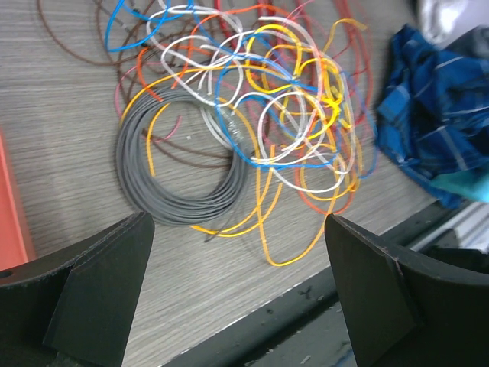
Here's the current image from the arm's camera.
- Is the shallow orange-red tray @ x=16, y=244 sitting left or right of the fingertips?
= left
- Does the ray from the fingers go within 49mm of the tidy grey coil? Write 1 for yes and 0 for no.
= 0
- By how much should the gripper move forward to bring its tips level with the plaid shirt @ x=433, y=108? In mm, please. Roughly is fine. Leave out the unit.
= 277
- Relative to where the hand is now, is the plaid shirt left or right?
= right
- 90mm forward along the gripper axis — would that still leave it short of the tidy grey coil? Write 1 for yes and 0 for no.
= 0
- What is the depth gap between the gripper fingertips and the shallow orange-red tray, along the approach direction only? In mm, please. Roughly is fine. Leave out the unit.
= 12
